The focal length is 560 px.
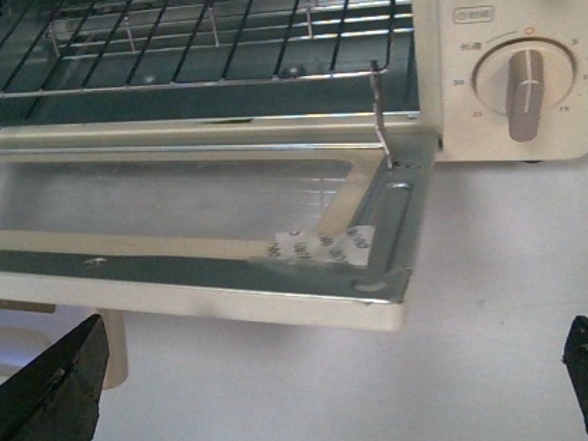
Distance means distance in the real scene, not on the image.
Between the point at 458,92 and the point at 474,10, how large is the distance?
3.8 cm

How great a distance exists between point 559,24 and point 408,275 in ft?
0.376

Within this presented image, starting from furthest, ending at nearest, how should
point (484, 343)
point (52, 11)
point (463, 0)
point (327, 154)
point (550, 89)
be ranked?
point (52, 11), point (327, 154), point (484, 343), point (550, 89), point (463, 0)

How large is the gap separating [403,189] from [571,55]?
8.0cm

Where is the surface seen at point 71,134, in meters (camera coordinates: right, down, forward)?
(-0.120, -0.047, 0.298)

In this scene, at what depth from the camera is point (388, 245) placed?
154mm

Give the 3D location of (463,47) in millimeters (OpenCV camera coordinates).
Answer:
(62, -63, 204)

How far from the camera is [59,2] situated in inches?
14.64

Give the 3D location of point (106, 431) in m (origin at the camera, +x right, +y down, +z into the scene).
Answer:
(-0.083, 0.094, 0.248)

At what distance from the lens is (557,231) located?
25.9 centimetres

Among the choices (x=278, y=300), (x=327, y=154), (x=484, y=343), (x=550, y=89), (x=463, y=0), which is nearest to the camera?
(x=278, y=300)

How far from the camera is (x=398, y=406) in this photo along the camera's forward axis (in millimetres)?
229

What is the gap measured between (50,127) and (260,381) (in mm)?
181

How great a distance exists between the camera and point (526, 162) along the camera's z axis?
0.929 ft

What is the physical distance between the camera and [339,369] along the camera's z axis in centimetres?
24.3

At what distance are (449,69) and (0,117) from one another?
25.6 centimetres

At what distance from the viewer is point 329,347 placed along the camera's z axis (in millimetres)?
249

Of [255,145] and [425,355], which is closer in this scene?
[425,355]

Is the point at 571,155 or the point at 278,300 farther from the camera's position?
the point at 571,155

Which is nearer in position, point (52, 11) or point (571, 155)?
point (571, 155)

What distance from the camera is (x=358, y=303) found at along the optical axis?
129mm

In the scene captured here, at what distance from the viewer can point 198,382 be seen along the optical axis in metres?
0.252

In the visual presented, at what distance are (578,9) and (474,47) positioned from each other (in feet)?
0.114
